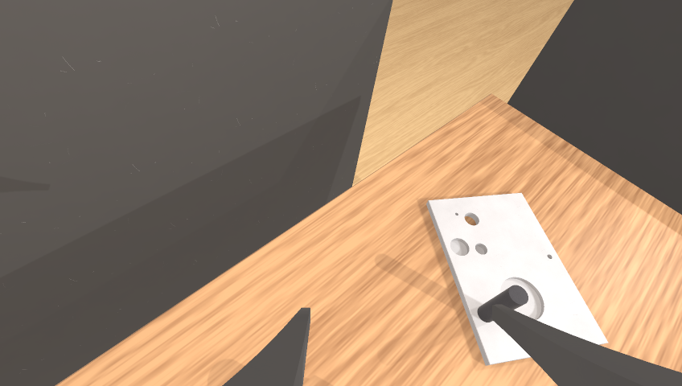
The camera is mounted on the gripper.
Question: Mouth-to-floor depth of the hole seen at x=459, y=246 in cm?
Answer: 0.6 cm.

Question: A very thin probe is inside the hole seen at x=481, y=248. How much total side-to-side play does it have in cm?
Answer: 1.6 cm.

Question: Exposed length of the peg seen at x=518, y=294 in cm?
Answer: 6.9 cm.

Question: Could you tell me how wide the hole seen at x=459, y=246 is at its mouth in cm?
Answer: 2.5 cm.

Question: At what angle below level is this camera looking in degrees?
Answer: 54 deg.

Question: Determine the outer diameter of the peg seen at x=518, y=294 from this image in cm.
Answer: 1.9 cm.

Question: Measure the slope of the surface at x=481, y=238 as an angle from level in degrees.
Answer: 0 deg.

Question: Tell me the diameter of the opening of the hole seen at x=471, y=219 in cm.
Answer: 2.0 cm.

